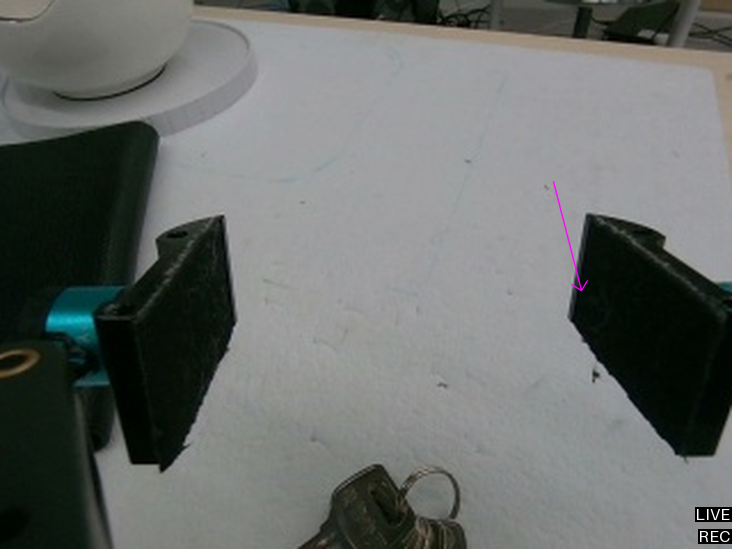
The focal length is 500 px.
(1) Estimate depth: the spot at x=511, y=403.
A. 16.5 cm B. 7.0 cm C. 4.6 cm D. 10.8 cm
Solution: A.
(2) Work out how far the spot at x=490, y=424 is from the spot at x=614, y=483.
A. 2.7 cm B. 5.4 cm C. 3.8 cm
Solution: C.
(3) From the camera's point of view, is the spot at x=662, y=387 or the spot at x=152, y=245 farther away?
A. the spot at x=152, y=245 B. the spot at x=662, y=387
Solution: A.
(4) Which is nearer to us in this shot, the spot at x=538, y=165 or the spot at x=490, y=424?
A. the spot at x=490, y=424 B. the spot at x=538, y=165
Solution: A.
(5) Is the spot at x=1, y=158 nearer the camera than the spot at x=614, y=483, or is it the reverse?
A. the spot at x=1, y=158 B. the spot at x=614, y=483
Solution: B.
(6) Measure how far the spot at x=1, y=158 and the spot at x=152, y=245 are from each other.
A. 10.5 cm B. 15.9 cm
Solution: A.
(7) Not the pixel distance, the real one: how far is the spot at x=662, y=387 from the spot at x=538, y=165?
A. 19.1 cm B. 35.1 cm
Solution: A.
